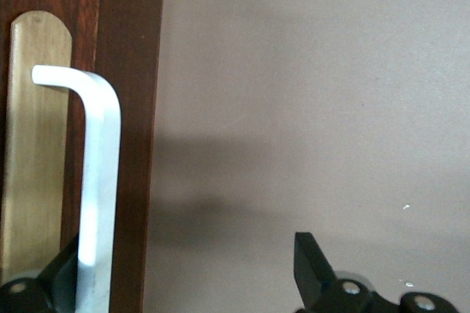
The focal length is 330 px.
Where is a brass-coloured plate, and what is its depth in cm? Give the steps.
Position in the image: (37, 112)
Edges: (27, 271), (43, 11)
Span in pixels = sqrt((43 - 27)**2 + (271 - 11)**2) = 260 px
Real span ~ 10.8 cm
Depth = focal length * real span / span in pixels = 330 * 10.8 / 260 = 13.7 cm
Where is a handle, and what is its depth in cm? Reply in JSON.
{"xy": [101, 105], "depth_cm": 12.1}
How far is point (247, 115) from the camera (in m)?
0.258
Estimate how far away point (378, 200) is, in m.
0.233
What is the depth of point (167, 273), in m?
0.281
